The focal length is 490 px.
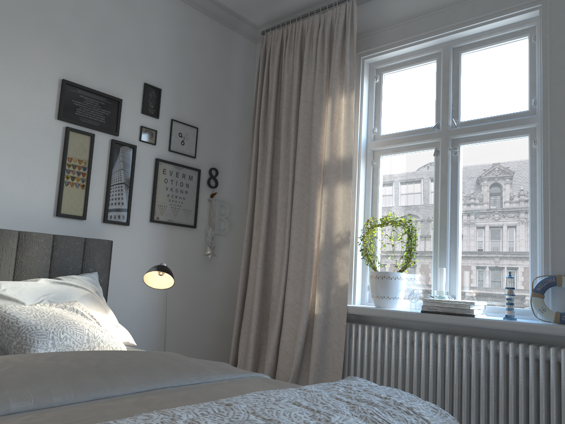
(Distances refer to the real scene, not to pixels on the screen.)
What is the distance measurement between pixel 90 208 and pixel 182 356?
51.5 inches

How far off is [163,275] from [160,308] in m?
0.72

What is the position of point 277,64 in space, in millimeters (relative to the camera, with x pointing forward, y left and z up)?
(3408, 33, 1091)

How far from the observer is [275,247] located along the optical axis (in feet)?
10.4

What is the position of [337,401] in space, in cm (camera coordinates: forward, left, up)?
(118, -13, -43)

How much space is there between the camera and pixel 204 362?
173 centimetres

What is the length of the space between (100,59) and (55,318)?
167 cm

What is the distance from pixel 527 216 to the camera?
2561 millimetres

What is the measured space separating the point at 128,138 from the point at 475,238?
2.13m

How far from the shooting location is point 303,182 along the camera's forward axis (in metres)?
3.11

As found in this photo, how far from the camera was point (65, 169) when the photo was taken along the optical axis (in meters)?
2.70

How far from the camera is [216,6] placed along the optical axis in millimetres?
3499

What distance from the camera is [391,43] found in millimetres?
3071

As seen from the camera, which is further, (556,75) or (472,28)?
(472,28)

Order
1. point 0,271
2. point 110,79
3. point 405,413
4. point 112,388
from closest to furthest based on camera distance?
point 405,413 < point 112,388 < point 0,271 < point 110,79

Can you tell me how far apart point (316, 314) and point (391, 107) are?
1.41 meters

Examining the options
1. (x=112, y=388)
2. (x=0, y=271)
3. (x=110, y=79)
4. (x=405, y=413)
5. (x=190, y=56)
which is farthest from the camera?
(x=190, y=56)

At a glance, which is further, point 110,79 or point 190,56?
point 190,56

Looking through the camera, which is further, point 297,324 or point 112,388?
point 297,324

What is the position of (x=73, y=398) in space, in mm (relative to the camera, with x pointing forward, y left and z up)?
(1240, 531, -451)

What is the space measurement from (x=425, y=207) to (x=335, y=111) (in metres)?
0.80

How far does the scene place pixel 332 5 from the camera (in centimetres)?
317

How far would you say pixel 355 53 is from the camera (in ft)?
9.86
